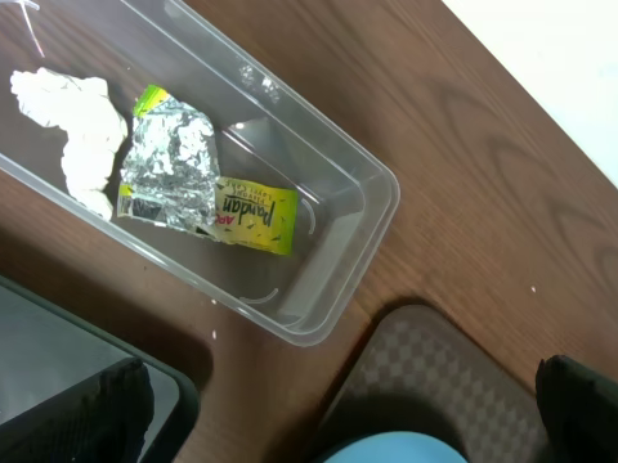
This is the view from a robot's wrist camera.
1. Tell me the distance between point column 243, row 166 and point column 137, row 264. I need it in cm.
11.1 cm
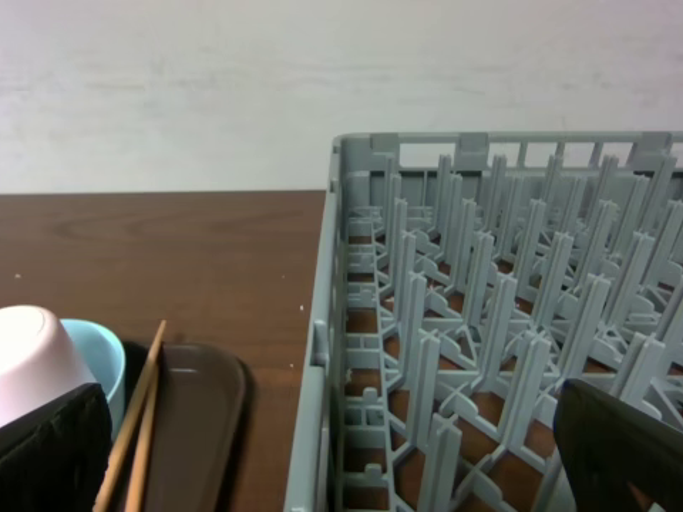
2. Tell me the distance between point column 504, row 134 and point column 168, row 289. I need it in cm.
37.0 cm
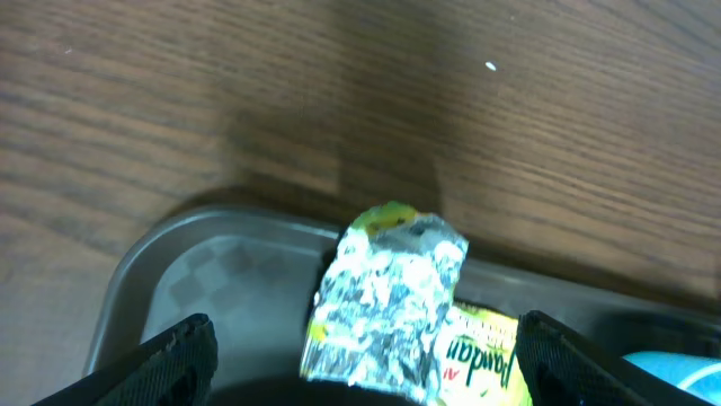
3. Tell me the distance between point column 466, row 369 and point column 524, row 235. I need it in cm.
7.9 cm
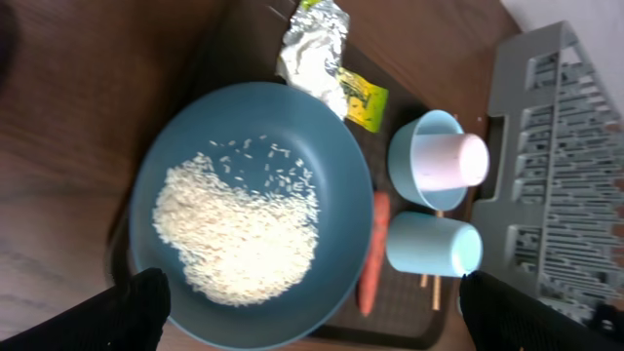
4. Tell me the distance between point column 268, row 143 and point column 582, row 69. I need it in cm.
63.9 cm
